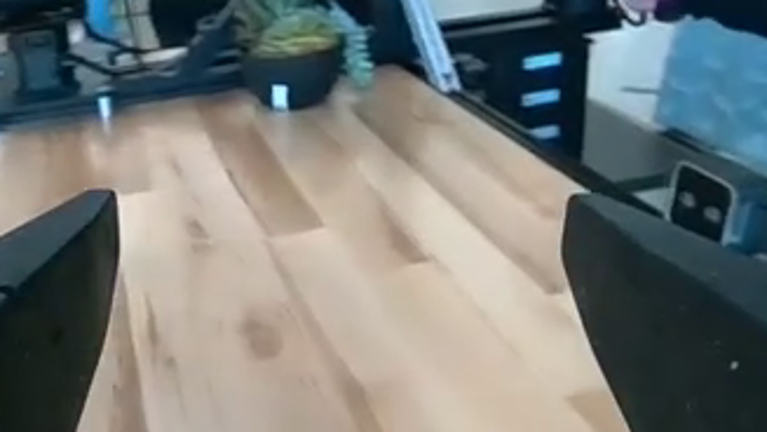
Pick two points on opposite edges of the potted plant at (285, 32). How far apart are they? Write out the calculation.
Physical size ≈ 10.9 cm
Opposite edges: (239, 42), (351, 19)
Apparent size = √((351 − 239)² + (42 − 19)²) = 114 px
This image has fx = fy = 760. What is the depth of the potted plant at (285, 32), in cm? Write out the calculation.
Depth = focal length × physical size ÷ apparent size = 760 × 10.9 ÷ 114 = 72.7 cm
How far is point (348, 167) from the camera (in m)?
0.59
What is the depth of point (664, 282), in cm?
8.2
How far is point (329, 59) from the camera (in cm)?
70.4
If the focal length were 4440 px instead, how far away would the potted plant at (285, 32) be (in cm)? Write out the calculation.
Depth = focal length × physical size ÷ apparent size = 4440 × 10.9 ÷ 114 = 424.5 cm
